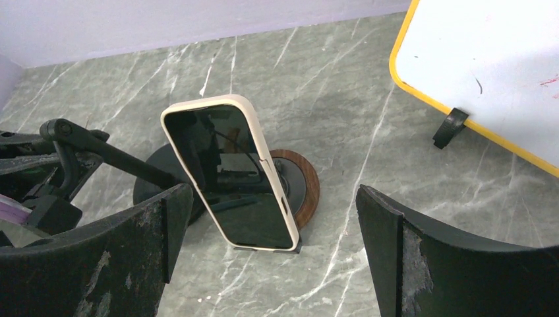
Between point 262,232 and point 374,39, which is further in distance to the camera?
point 374,39

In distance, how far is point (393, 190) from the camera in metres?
0.264

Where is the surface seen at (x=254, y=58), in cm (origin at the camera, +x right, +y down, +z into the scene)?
(-4.0, -13.3, 38.5)

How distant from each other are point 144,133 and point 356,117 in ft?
0.977

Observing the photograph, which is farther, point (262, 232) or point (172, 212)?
point (262, 232)

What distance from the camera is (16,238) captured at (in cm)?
19.6

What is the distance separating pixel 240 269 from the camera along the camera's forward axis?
0.944 ft

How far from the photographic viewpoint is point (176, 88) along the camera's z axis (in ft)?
1.371

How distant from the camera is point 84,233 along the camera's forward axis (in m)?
0.082

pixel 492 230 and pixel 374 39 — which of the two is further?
pixel 374 39

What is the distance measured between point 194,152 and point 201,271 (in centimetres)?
15.0

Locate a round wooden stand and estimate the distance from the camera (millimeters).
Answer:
(304, 181), 286 millimeters

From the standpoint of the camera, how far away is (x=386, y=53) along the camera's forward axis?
1.039ft

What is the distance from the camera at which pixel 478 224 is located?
231 mm

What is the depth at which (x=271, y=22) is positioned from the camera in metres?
0.384

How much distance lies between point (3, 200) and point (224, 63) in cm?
28.7

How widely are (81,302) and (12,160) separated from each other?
0.769 feet

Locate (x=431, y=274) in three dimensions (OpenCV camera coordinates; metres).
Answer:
(0.038, 0.030, 0.074)

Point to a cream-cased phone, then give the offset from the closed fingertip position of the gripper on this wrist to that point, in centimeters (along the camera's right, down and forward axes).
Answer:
[227, 175], offset (-3.9, -0.4, 7.6)
